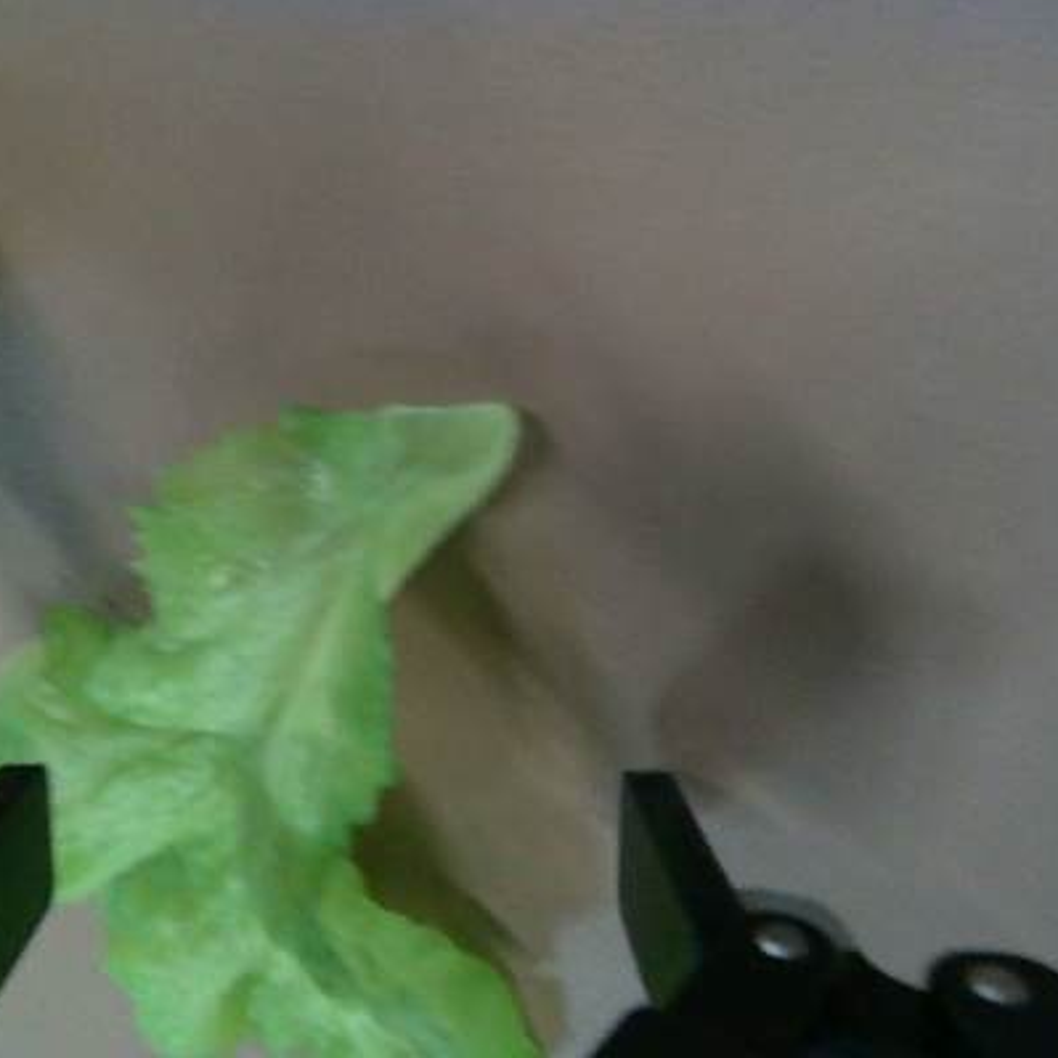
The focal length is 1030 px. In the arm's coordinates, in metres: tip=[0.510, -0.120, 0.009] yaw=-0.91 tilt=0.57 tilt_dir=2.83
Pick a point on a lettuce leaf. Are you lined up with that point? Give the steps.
Lettuce leaf: at (213, 738)
Going straight down, the gripper lands at: (344, 799)
Error right in the image ~ -0.024 m
Error up in the image ~ 0.005 m
Image right, in the arm's axes = (cos(yaw), sin(yaw)) = (cos(-0.91), sin(-0.91)) = (0.614, -0.790)
Image up, in the arm's axes = (-sin(yaw), cos(yaw)) = (0.790, 0.614)
Move = error right * image right + error up * image up = -0.024 * (0.614, -0.790) + 0.005 * (0.790, 0.614) = (-0.011, 0.022) m
Goal = tip + move = (0.510, -0.120) + (-0.011, 0.022) = (0.499, -0.098) m
Length of the move = sqrt((-0.011)**2 + 0.022**2) = 0.025 m
Lined up (within 0.02 m)? 0.025 >= 0.02, so no
